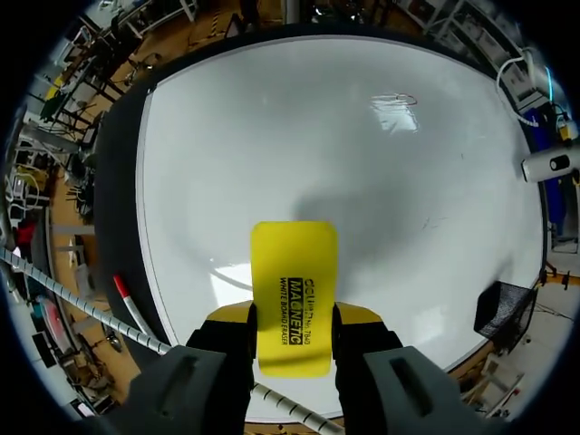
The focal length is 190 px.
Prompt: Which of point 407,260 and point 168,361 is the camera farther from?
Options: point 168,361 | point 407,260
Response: point 407,260

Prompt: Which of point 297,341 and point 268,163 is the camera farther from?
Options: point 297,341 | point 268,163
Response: point 268,163

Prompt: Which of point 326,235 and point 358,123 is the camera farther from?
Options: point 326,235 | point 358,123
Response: point 358,123

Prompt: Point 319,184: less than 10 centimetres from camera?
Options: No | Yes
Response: No

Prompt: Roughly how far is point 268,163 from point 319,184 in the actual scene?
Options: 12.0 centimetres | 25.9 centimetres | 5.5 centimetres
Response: 5.5 centimetres

